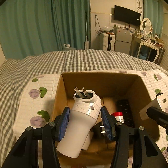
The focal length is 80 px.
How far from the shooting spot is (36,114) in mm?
199

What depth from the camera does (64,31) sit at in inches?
67.09

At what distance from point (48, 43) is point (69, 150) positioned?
1881mm

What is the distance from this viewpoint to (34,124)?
0.17 meters

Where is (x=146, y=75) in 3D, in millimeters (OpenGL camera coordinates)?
(329, 51, -322)

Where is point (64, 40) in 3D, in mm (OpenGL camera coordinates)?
(-537, 1197, -1896)

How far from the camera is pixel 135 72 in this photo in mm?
328

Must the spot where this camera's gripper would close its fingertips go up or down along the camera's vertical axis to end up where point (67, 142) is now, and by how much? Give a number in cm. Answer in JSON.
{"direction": "down", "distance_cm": 2.7}

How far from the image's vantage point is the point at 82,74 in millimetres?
188

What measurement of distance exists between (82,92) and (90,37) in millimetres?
2094

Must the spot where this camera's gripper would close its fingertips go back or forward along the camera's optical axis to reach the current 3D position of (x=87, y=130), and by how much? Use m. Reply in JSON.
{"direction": "back", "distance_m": 0.037}

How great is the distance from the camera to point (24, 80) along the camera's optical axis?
27.4 cm

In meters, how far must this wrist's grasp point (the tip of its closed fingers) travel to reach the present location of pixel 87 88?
0.10

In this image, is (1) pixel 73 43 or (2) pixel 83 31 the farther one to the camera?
(1) pixel 73 43

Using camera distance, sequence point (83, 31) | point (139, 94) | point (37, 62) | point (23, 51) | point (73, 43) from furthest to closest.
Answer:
point (73, 43) > point (83, 31) > point (23, 51) > point (37, 62) > point (139, 94)

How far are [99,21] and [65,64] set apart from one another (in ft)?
6.12

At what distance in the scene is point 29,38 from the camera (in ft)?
2.76

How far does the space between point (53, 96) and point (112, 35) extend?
167.2 centimetres

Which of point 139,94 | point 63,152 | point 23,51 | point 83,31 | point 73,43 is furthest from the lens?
point 73,43

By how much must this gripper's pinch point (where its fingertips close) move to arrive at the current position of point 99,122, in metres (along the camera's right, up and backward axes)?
(0.033, -0.042, -0.028)

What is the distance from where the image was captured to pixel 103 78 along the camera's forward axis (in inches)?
7.83

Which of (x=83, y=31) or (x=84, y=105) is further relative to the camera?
(x=83, y=31)

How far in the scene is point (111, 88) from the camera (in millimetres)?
232

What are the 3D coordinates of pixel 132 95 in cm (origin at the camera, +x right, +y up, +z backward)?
(15.6, -3.4, -22.1)

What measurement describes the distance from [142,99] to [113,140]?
6.77 inches

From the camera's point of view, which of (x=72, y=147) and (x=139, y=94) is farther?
(x=139, y=94)

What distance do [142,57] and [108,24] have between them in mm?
1176
